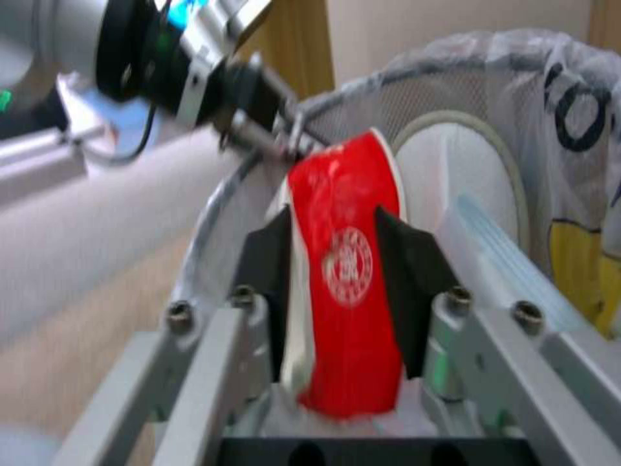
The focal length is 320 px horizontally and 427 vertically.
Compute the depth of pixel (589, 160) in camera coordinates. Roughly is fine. ~17 cm
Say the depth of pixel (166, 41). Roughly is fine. ~21 cm
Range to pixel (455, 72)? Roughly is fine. ~22 cm
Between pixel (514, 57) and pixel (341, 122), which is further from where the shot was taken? pixel (341, 122)
